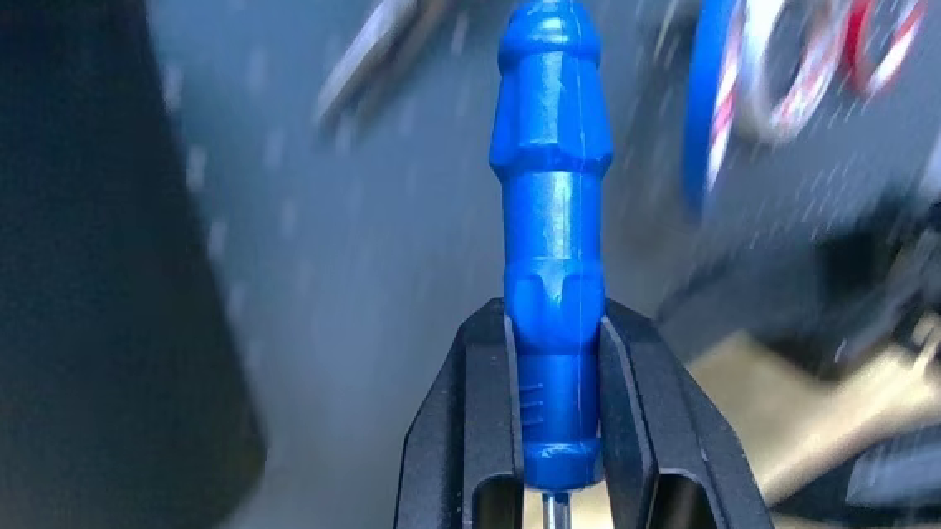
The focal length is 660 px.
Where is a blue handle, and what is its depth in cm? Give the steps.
Location: (550, 221)
Edges: (504, 245), (600, 245)
Size in the image = 600 - 504 = 96 px
True size: about 1.7 cm
Distance from the camera = focal length * true size / size in the image = 660 * 1.7 / 96 = 11.7 cm
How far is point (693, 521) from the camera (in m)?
0.08
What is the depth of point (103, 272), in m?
0.17
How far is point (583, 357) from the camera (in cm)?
11.5
